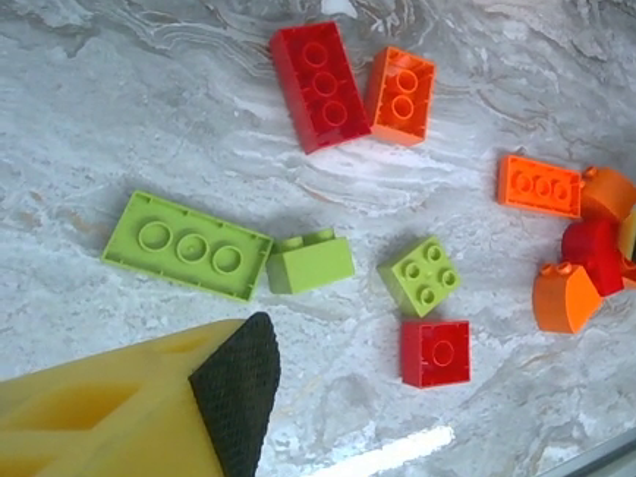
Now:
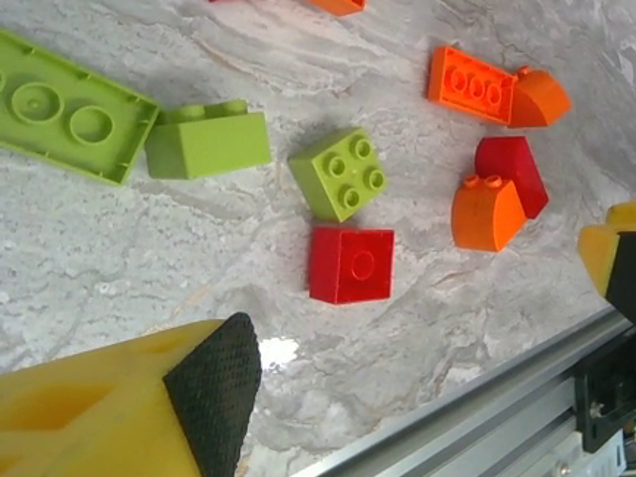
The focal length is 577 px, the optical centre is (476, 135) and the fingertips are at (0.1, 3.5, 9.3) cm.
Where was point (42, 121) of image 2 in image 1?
[195, 261]
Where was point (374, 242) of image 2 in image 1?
[451, 332]
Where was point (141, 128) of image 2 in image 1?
[261, 257]
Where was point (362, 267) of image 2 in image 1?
[442, 354]
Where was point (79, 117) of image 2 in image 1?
[219, 255]
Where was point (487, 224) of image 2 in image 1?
[561, 308]
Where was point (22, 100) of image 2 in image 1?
[183, 247]
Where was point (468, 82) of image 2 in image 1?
[533, 184]
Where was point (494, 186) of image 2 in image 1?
[565, 272]
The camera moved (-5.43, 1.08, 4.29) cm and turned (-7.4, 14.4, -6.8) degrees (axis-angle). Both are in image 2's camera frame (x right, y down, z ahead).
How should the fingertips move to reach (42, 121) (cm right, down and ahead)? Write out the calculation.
Same point in image 1: (195, 261)
Lens distortion: small
Without the rotation = (195, 261) rotated by (7.4, -14.4, 6.8) degrees = (-18, 151)
Parallax in x = -18 - 42 = -60 px
Pixels from centre = -18 - 476 = -494 px
Depth = (focal length * move right - pixels from centre * move ahead) / parallax = (577 * (-5.43) - (-494) * 4.29) / (-60) = (-3133.11 - (-2119.26)) / (-60) = -1013.85 / (-60) = 16.9 cm
Right of the camera: about -12.9 cm
Down from the camera: about -0.4 cm
From the fingertips = (right, down, depth) - fingertips = (-12.9, -0.4, 16.9) - (0.1, 3.5, 9.3) = (-13.0, -3.9, 7.6) cm
Would closing now pinch that exact spot? no
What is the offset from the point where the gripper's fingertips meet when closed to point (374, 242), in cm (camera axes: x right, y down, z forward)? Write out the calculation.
Same point in image 1: (451, 332)
Lens distortion: small
Without the rotation = (451, 332) rotated by (7.4, -14.4, 6.8) degrees = (285, 246)
Parallax in x = 285 - 374 = -89 px
Pixels from centre = 285 - 476 = -191 px
Depth = (focal length * move right - pixels from centre * move ahead) / parallax = (577 * (-5.43) - (-191) * 4.29) / (-89) = (-3133.11 - (-819.39)) / (-89) = -2313.72 / (-89) = 26.0 cm
Right of the camera = (x - centre x) * depth / focal length = (374 - 476) * 26.0 / 577 = -4.6 cm
Down from the camera = (y - centre y) * depth / focal length = (242 - 135) * 26.0 / 577 = 4.8 cm
From the fingertips = (right, down, depth) - fingertips = (-4.6, 4.8, 26.0) - (0.1, 3.5, 9.3) = (-4.7, 1.3, 16.7) cm
Would closing now pinch that exact spot? no
